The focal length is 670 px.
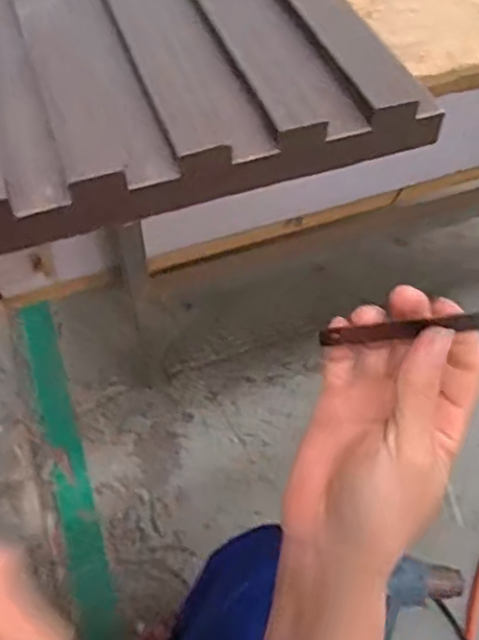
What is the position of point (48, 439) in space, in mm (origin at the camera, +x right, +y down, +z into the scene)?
(-283, 175, 1035)

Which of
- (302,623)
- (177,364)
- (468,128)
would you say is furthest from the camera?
(177,364)

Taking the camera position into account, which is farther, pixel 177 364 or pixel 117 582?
pixel 177 364

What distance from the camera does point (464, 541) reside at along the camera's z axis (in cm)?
93.7

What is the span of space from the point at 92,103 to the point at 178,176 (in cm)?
5.2

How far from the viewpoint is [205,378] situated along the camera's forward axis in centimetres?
111.0

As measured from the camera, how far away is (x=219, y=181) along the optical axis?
0.254m

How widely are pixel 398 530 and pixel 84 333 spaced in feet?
3.032

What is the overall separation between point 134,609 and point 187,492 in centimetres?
16.2

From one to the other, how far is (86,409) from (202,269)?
312mm

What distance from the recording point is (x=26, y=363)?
109.8 centimetres

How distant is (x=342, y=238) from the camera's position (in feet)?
3.290

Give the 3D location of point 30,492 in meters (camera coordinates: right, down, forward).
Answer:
(-0.293, 0.240, 0.988)

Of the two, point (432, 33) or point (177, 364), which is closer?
point (432, 33)

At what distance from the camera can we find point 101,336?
1.150 meters

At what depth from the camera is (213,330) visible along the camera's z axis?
1.157 metres

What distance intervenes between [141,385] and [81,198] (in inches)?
34.03

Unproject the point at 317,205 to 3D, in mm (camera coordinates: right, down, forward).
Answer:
(108, -159, 919)

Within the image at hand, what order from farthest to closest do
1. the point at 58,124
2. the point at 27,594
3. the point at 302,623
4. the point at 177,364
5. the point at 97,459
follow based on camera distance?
the point at 177,364 > the point at 97,459 > the point at 302,623 > the point at 58,124 > the point at 27,594

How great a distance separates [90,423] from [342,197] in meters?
0.508

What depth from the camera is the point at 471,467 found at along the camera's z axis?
3.274 feet

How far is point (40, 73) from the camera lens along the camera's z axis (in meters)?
0.272

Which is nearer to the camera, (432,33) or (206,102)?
(206,102)
